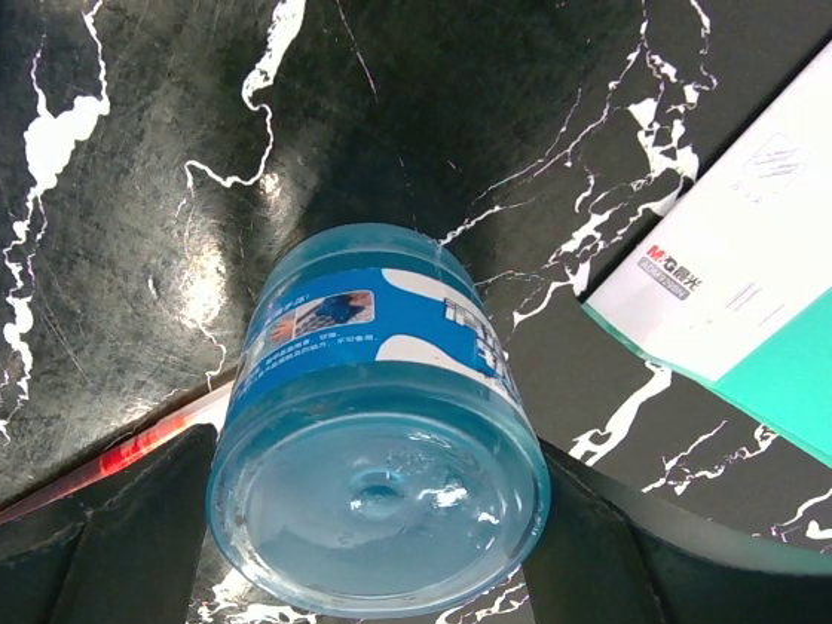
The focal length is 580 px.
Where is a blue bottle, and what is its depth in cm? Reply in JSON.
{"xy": [378, 491], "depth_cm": 10.3}
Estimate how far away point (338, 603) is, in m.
0.118
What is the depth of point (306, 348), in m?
0.102
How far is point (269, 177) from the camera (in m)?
0.142
